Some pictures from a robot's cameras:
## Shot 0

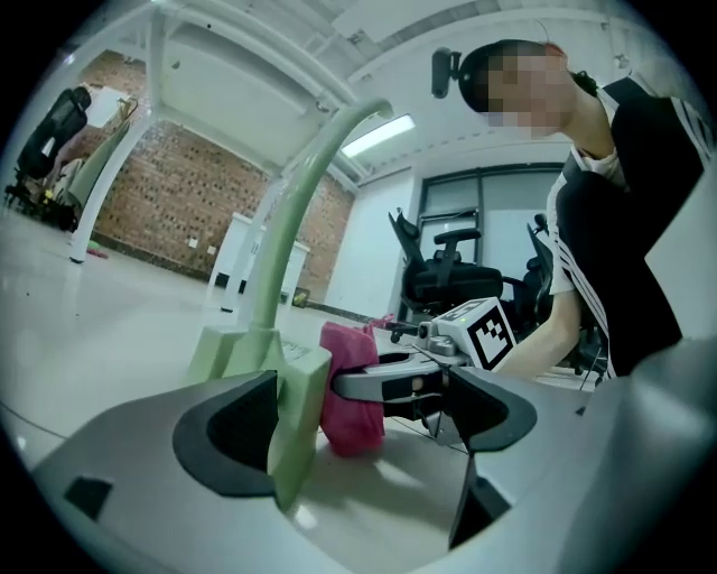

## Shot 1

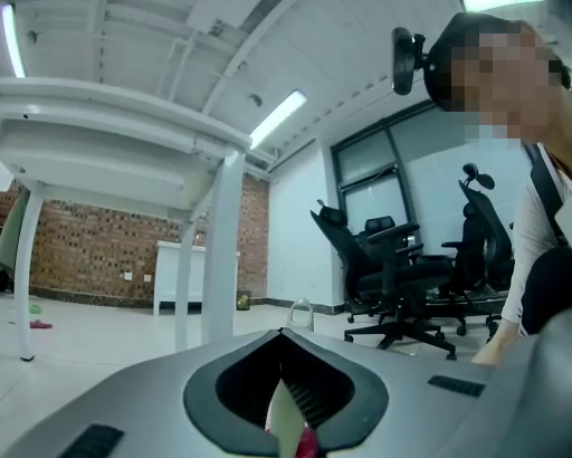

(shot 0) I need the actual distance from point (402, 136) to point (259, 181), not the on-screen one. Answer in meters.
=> Approx. 2.24 m
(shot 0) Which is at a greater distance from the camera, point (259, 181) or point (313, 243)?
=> Point (313, 243)
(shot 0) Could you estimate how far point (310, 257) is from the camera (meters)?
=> Approx. 2.65 m
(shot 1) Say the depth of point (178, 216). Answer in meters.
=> Approx. 0.68 m
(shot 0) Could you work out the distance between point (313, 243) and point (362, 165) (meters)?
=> Approx. 1.84 m
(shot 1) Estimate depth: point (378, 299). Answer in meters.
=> Approx. 0.77 m
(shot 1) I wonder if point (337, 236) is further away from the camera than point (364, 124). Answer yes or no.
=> No
